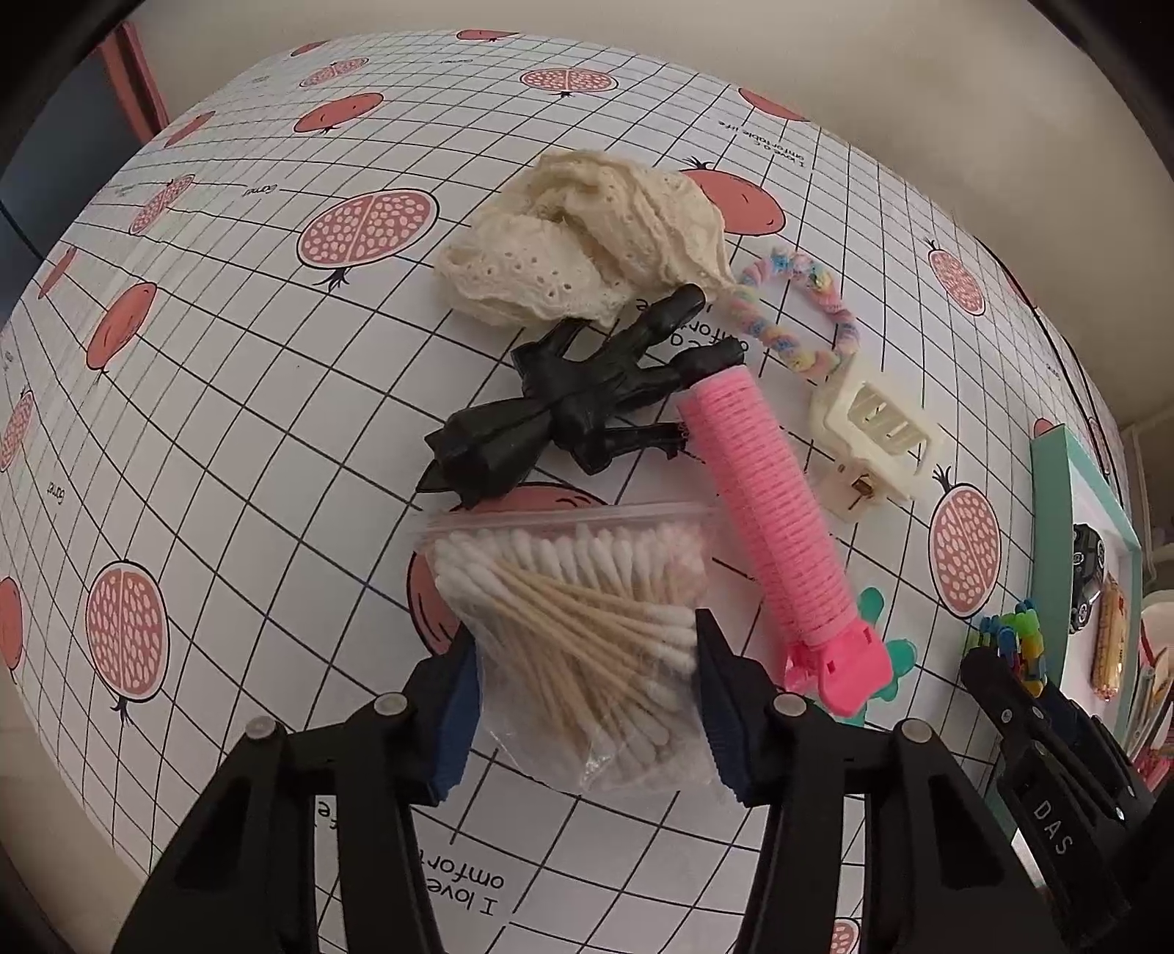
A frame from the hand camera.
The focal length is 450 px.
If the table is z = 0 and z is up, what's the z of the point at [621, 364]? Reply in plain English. Measured up from the table, the point at [621, 364] is at 22 millimetres.
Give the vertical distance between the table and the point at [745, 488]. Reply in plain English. Relative to the table, the height of the point at [745, 488] is 30 millimetres.
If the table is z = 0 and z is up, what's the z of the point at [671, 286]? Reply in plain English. The point at [671, 286] is 27 millimetres above the table.
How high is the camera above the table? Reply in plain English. The lens's height over the table is 138 millimetres.
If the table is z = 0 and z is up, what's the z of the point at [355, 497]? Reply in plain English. Relative to the table, the height of the point at [355, 497] is 0 millimetres.
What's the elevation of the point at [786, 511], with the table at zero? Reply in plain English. Relative to the table, the height of the point at [786, 511] is 32 millimetres.
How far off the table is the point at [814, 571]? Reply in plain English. Relative to the table, the height of the point at [814, 571] is 30 millimetres.
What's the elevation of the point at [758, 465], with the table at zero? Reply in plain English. The point at [758, 465] is 33 millimetres above the table.
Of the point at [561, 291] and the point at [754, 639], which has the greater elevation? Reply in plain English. The one that's higher is the point at [561, 291].
